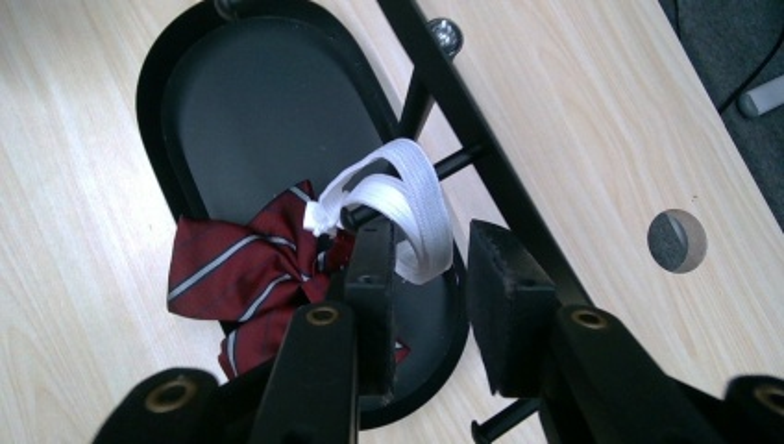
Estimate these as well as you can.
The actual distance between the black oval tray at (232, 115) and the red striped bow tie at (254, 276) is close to 4.7 inches.
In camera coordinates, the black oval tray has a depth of 11.3 inches.
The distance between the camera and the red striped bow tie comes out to 9.9 inches.
